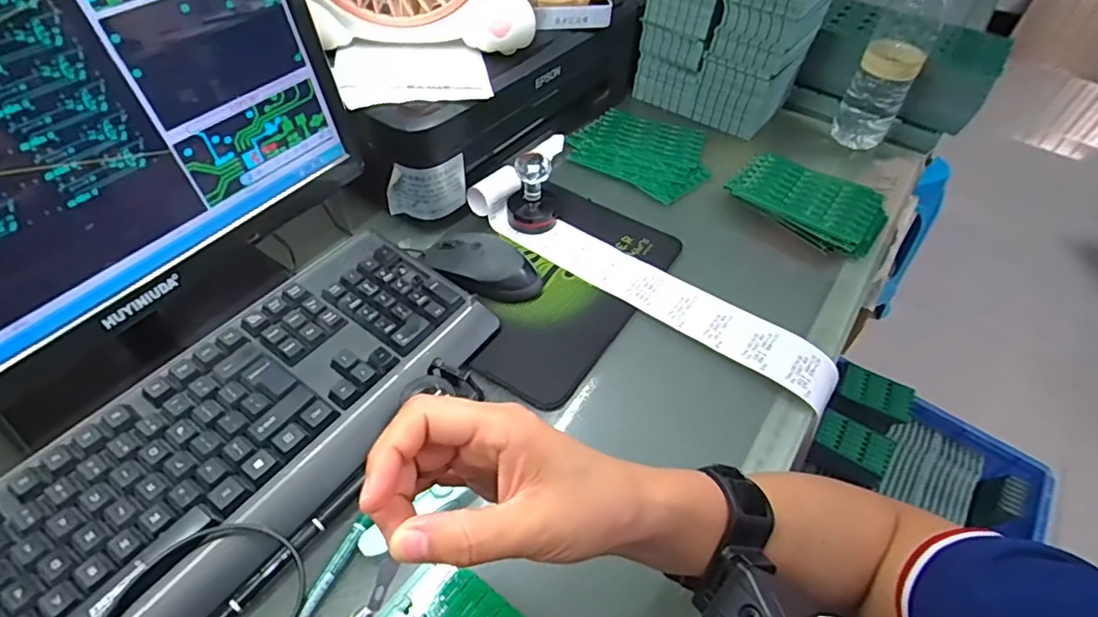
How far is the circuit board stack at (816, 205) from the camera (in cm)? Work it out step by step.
Edges: (732, 178), (881, 231)
Actual span ≈ 17.4 cm
Span in the image = √((881 − 732)² + (231 − 178)²) = 158 px
Focal length ≈ 560 px
Depth = focal length × actual span ÷ span in the image = 560 × 17.4 ÷ 158 = 61.7 cm
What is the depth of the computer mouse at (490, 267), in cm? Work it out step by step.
Edges: (443, 238), (538, 296)
Actual span ≈ 10.5 cm
Span in the image = √((538 − 443)² + (296 − 238)²) = 111 px
Depth = focal length × actual span ÷ span in the image = 560 × 10.5 ÷ 111 = 53.0 cm
